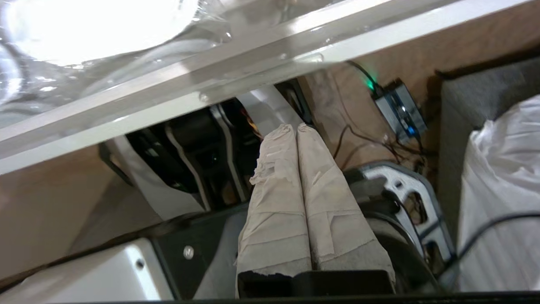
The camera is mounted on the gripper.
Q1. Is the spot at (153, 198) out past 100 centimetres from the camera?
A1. no

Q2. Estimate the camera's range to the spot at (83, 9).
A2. About 34.2 centimetres from the camera.

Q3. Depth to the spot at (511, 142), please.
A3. Estimated at 55.3 centimetres.

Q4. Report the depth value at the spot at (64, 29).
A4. Roughly 34.8 centimetres from the viewpoint.

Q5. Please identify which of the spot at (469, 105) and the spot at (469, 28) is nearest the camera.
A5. Pretty sure it's the spot at (469, 105).

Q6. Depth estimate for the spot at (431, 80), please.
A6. The camera is 83.6 centimetres from the spot at (431, 80).

